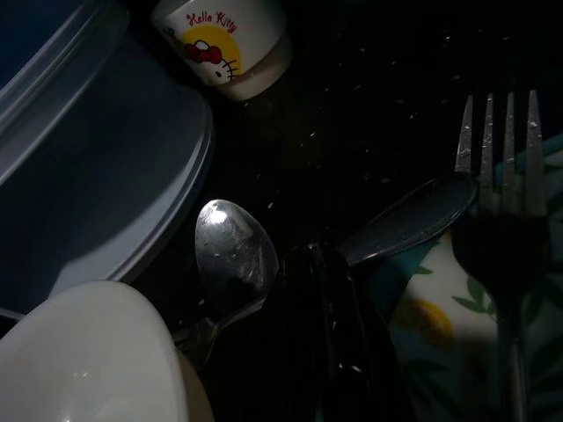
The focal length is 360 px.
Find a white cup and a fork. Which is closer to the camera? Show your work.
White cup: at (223, 37), depth ≈ 22.4 cm
Fork: at (516, 224), depth ≈ 11.9 cm
Comparison: 11.9 < 22.4
Closer to the camera: fork
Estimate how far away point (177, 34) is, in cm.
22.2
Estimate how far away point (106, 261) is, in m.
0.228
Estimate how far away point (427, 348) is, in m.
0.109
